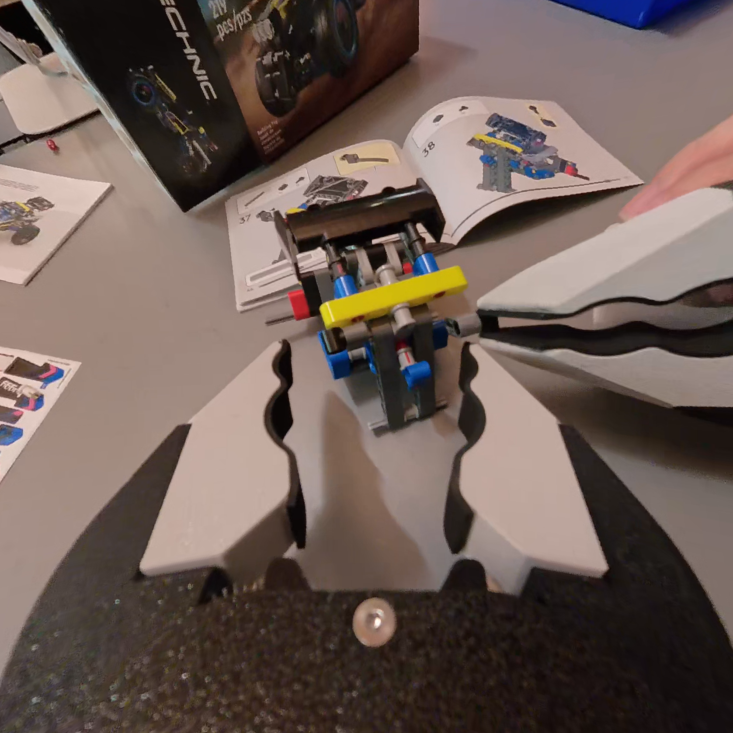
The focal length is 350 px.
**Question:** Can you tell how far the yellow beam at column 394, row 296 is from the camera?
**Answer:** It's about 0.126 m away.

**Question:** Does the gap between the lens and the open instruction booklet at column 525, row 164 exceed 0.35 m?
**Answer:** no

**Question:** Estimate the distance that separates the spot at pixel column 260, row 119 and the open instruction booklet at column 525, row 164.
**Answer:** Roughly 0.181 m in a straight line.

